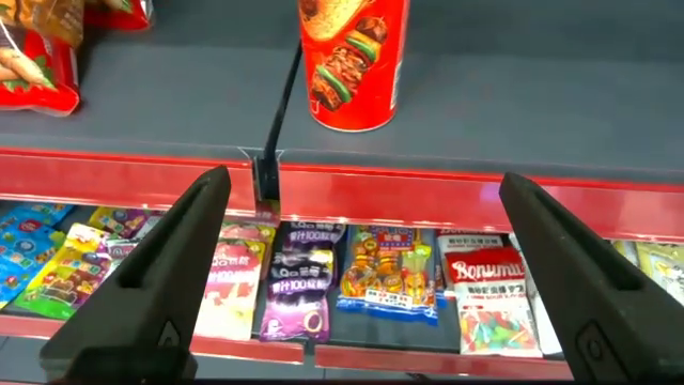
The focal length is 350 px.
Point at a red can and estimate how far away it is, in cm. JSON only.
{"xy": [353, 28], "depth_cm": 18.7}
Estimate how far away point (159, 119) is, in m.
0.253
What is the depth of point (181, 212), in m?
0.100
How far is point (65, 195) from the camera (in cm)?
25.0
